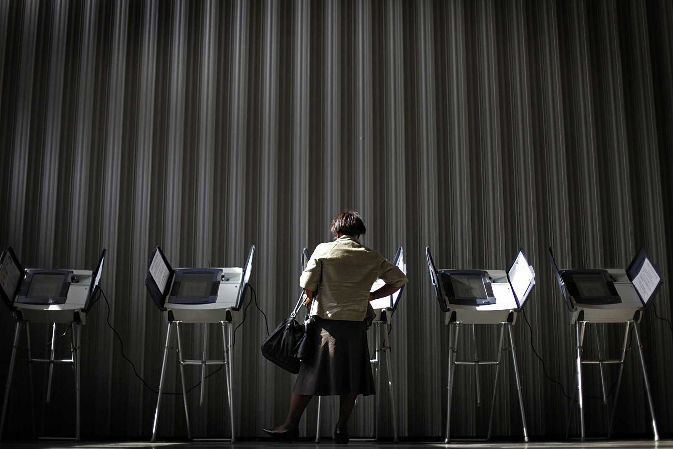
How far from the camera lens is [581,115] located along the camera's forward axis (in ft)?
19.0

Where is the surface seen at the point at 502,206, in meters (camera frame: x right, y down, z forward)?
(1.40, -0.15, 5.57)

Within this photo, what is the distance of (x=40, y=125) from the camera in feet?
18.6

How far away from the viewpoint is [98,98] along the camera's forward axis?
5.70 m

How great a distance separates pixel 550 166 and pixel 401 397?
234 cm

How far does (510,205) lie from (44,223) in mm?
3905

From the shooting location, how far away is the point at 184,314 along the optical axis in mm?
4531

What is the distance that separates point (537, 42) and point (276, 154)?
8.36ft

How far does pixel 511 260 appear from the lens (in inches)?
216

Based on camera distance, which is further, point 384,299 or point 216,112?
point 216,112

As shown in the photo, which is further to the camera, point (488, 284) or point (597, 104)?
point (597, 104)

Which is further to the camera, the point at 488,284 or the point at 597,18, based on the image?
the point at 597,18

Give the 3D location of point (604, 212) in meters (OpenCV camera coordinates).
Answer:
(2.27, -0.11, 5.61)

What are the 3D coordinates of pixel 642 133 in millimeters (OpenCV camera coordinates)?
(2670, -796, 5773)

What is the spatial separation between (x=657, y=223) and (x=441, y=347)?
2159mm

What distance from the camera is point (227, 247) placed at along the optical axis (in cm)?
544

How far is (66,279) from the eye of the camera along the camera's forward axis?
486 cm

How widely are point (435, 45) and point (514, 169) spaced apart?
51.5 inches

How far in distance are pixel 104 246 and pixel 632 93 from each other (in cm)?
473

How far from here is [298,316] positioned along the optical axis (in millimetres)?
5371

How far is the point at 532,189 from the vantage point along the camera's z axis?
222 inches
